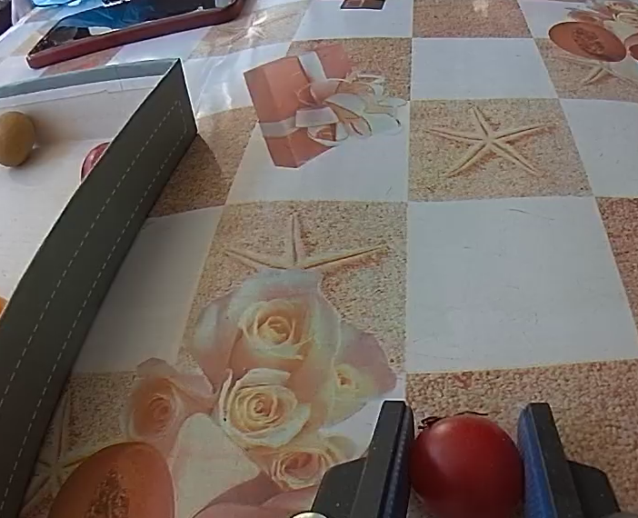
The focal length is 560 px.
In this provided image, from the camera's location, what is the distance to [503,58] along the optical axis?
0.808 feet

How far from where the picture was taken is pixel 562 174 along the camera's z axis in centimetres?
18.0

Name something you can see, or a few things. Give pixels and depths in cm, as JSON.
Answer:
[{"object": "greenish fruit", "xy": [13, 137], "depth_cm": 23.5}, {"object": "small red fruit", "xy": [467, 469], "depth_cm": 9.8}, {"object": "red-edged tablet", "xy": [140, 22], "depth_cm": 34.2}]

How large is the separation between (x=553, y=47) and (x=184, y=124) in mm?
180

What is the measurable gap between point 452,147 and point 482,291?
0.071 metres

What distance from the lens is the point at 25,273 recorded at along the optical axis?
13.8 cm

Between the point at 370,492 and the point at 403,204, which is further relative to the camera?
the point at 403,204

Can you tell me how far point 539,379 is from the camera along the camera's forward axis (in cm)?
12.9

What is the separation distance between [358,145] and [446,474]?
0.451 feet

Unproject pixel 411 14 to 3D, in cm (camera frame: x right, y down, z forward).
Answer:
(4.7, -14.0, 29.6)

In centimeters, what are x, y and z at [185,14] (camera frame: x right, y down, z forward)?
(-9.2, -15.4, 32.9)

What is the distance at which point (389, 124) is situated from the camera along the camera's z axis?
0.707 feet

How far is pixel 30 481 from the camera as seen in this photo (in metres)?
0.133

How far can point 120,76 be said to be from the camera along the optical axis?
0.734 feet

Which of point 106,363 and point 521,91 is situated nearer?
point 106,363

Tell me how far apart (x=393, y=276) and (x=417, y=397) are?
0.132 ft

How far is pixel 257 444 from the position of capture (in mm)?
130

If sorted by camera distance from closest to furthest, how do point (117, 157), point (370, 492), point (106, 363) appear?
1. point (370, 492)
2. point (106, 363)
3. point (117, 157)
